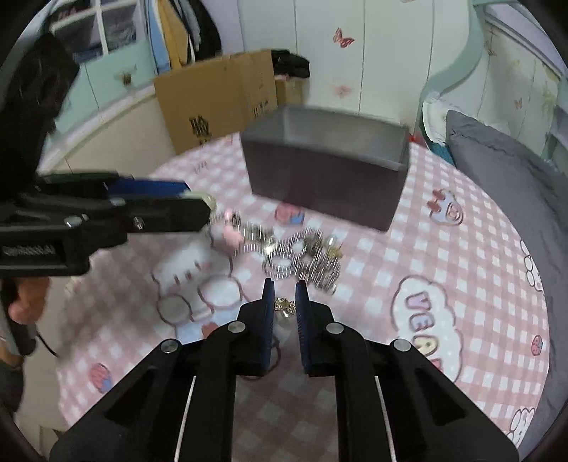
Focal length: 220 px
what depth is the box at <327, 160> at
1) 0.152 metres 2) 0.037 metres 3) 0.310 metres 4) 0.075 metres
1

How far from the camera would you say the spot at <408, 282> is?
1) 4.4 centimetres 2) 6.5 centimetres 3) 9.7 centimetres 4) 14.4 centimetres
4

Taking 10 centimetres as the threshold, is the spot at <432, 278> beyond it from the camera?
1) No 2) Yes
2

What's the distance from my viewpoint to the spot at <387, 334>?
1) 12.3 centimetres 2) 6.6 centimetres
1

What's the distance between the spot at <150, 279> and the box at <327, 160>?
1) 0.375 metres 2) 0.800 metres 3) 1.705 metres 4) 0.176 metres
4

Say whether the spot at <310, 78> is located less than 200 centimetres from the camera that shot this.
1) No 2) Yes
2

